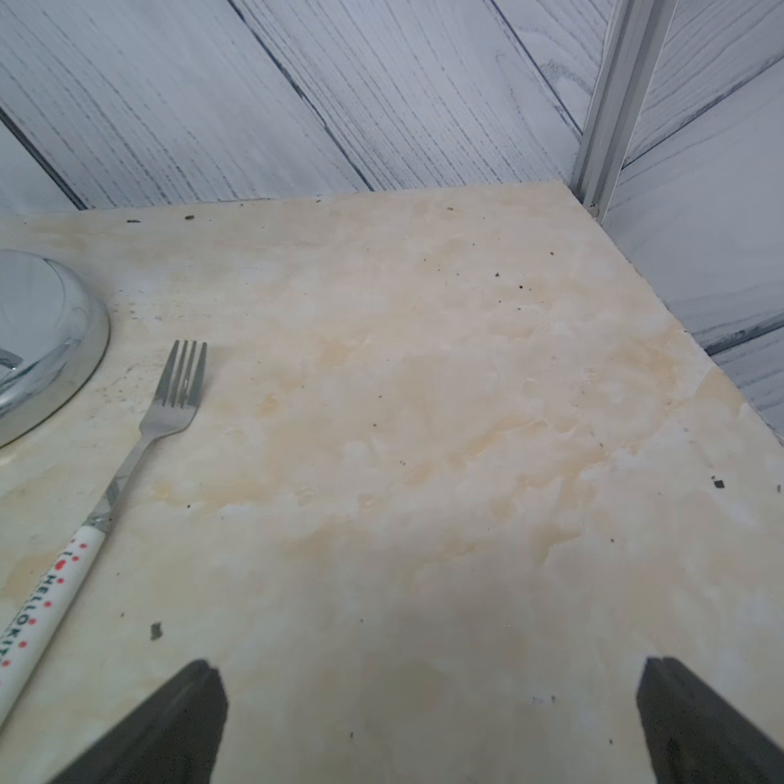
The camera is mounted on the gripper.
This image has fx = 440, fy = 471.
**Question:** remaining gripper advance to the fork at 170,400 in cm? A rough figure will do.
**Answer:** 13 cm

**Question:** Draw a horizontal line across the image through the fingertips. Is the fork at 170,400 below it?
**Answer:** No

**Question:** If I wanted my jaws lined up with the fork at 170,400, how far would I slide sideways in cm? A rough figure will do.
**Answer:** Left 13 cm

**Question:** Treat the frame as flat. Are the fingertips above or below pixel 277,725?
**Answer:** Above

